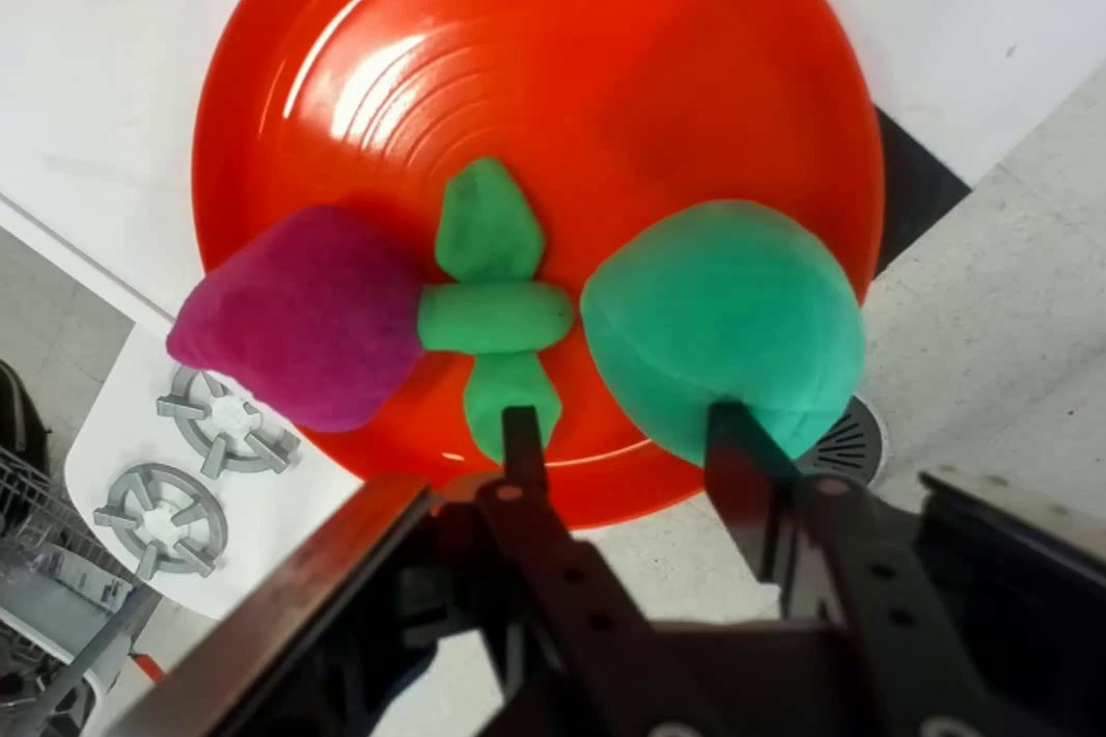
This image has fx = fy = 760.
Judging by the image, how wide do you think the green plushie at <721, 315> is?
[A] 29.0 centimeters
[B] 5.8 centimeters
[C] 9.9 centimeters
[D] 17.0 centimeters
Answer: [B]
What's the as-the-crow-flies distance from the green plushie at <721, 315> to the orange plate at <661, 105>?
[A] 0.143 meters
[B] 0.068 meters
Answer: [B]
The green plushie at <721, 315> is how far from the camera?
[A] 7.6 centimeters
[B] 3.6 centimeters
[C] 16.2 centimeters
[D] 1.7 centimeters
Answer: [C]
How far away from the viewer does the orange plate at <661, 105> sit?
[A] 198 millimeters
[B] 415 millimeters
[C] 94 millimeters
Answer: [A]
